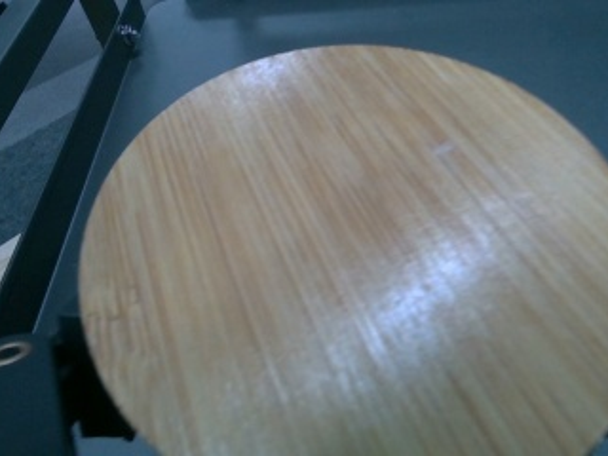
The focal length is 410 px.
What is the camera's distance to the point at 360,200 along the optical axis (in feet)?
0.232

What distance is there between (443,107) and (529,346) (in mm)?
48

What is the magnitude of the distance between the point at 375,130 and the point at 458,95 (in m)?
0.020

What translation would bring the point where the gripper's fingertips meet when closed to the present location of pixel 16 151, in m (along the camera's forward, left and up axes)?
(1.199, 0.944, 0.258)

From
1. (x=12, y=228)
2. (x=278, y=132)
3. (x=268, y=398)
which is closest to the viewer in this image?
(x=268, y=398)

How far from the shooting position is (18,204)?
1.193 m

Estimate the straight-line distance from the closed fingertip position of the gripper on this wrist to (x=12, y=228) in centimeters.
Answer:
132.8

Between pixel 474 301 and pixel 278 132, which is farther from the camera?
pixel 278 132

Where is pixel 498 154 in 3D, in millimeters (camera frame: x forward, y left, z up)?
(74, -35, 13)

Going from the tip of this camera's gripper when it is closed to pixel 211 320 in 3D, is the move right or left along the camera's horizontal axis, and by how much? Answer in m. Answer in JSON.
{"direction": "left", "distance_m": 0.021}

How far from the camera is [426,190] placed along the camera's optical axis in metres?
0.070

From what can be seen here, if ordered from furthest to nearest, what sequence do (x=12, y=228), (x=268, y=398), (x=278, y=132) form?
(x=12, y=228), (x=278, y=132), (x=268, y=398)

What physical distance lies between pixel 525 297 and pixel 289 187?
41 millimetres

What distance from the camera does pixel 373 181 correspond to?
7.2 centimetres

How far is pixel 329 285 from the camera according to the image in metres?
0.063

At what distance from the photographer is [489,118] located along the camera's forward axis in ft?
0.261

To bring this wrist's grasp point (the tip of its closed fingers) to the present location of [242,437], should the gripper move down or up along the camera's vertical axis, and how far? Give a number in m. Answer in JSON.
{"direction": "down", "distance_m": 0.020}

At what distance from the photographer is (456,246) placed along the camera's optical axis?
0.212 ft

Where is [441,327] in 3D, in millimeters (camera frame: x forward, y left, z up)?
(58, -19, -14)

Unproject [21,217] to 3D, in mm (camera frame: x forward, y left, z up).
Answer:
(1167, 815, 30)

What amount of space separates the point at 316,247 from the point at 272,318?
13mm

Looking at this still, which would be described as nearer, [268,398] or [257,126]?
[268,398]

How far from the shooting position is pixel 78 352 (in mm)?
76

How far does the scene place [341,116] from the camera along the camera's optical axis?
3.21 inches

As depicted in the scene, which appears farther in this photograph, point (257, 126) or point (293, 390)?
point (257, 126)
